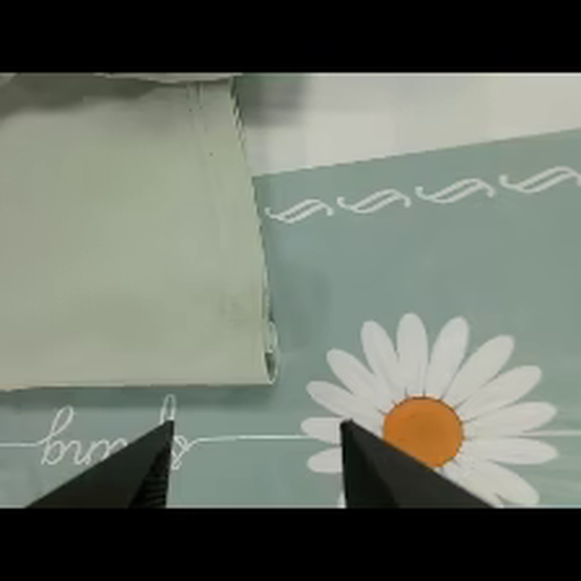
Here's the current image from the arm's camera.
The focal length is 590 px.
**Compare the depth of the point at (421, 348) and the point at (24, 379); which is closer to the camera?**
point at (421, 348)

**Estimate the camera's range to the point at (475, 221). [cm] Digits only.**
26.6

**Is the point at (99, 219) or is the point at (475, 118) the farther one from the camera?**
point at (99, 219)

